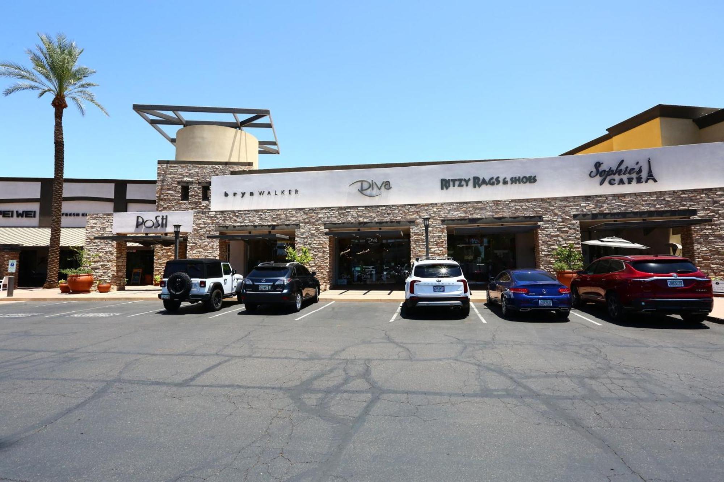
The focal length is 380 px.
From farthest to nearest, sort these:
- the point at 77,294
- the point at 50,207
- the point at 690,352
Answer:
1. the point at 50,207
2. the point at 77,294
3. the point at 690,352

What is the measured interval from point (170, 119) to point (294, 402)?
31365 millimetres

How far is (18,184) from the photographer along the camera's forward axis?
1229 inches

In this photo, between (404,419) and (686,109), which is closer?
(404,419)

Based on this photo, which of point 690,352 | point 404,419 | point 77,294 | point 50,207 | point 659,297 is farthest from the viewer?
point 50,207

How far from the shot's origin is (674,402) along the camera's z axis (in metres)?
4.53

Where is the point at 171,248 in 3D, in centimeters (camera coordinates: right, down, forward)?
(-1286, 49, 2564)

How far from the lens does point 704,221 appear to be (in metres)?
17.7

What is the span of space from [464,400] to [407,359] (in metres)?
2.02

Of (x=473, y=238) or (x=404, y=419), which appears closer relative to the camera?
(x=404, y=419)

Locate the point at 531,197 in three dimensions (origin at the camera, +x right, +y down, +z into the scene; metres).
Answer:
(9.23, -2.38, 20.69)

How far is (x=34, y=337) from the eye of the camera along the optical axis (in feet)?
28.8

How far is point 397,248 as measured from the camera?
24.3m

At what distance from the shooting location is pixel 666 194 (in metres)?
19.1

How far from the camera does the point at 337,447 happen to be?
3451 millimetres

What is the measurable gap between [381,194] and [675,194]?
14.9 m

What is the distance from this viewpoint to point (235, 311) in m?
13.4

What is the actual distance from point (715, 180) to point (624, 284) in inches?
569

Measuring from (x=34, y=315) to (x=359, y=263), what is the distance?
16514mm

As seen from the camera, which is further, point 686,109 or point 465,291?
point 686,109

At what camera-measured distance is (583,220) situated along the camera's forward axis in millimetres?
19578

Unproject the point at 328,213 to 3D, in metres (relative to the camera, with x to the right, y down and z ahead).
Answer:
(-1.97, -1.60, 22.09)

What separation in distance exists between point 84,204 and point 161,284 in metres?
24.9
